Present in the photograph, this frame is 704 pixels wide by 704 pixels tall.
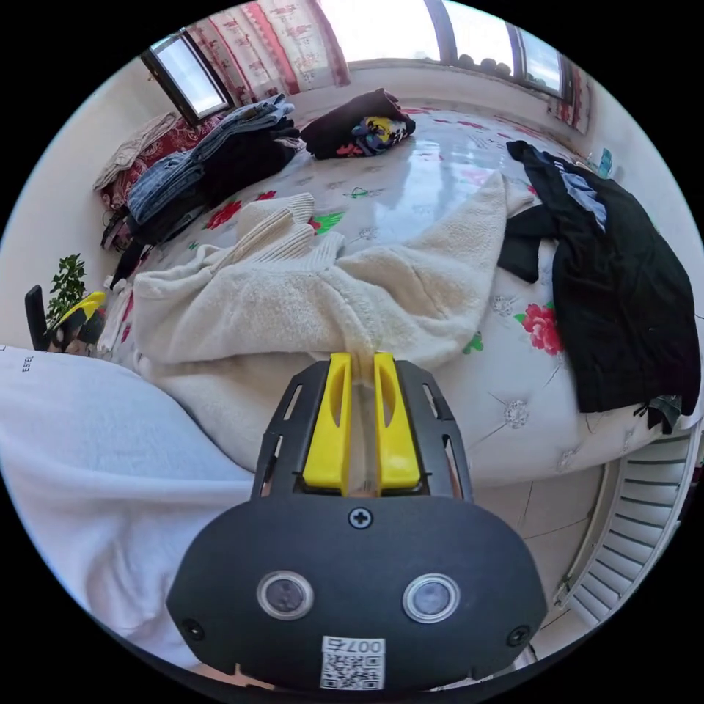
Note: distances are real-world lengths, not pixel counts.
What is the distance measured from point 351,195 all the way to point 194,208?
635 mm

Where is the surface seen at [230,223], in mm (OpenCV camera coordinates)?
(-320, -365, 432)

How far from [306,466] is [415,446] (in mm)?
39

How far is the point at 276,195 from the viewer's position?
1.379ft

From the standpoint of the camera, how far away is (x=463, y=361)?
8.27 inches

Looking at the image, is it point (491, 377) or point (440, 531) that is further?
point (491, 377)

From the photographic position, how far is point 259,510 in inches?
1.77

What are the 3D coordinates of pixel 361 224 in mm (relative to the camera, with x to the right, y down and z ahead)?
(20, -225, 306)

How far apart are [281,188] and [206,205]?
1.178 ft

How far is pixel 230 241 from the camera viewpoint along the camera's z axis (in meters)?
0.390

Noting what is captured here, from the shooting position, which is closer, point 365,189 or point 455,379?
point 455,379

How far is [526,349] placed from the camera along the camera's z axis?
0.197 metres

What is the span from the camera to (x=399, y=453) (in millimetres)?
66

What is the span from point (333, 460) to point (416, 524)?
34 millimetres

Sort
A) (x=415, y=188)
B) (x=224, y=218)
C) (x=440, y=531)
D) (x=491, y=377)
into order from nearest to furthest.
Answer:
(x=440, y=531)
(x=491, y=377)
(x=415, y=188)
(x=224, y=218)

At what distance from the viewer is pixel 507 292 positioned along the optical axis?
22.3cm

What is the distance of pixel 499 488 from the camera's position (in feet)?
0.576

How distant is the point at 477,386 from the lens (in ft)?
0.650

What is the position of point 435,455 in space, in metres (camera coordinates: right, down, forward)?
(0.030, 0.033, 0.063)

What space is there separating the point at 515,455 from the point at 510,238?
312 mm

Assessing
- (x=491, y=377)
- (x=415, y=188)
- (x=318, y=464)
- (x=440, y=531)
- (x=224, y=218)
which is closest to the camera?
(x=440, y=531)

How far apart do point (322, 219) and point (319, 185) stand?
0.167 meters

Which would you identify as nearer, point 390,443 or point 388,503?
point 388,503
